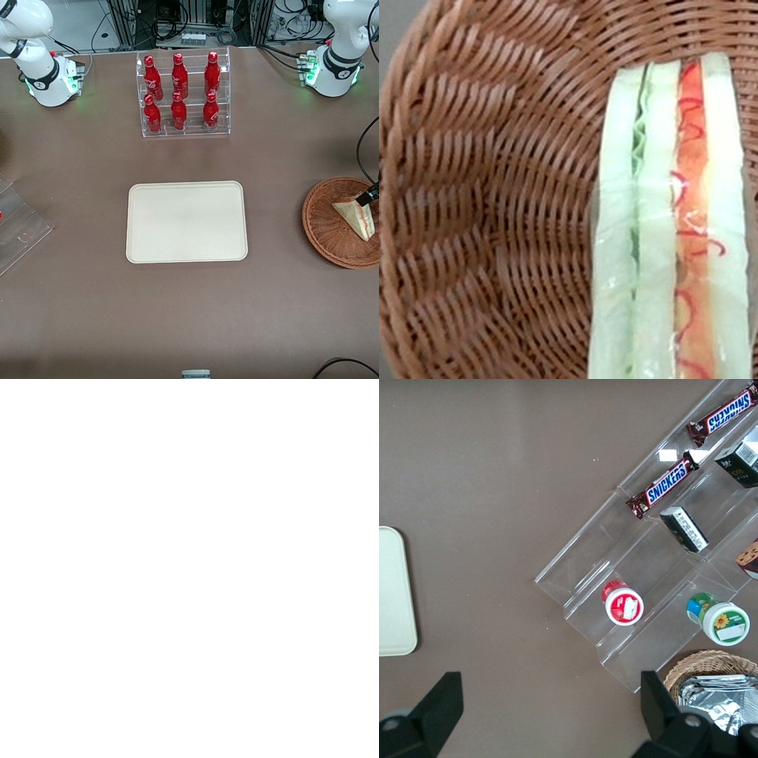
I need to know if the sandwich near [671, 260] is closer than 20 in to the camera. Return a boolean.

True

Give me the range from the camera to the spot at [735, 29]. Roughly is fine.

11 in

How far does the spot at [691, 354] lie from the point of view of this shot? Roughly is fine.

7 in

